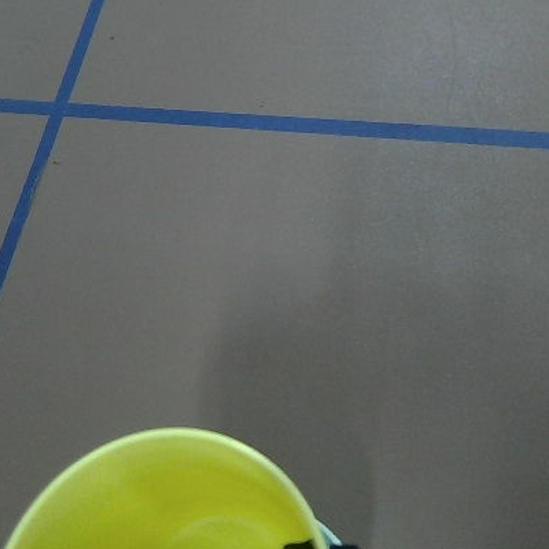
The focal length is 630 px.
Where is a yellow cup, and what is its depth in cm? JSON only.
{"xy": [165, 497], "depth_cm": 20.7}
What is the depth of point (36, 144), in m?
0.402
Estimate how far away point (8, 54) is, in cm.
43.5
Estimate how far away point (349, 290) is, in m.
0.331
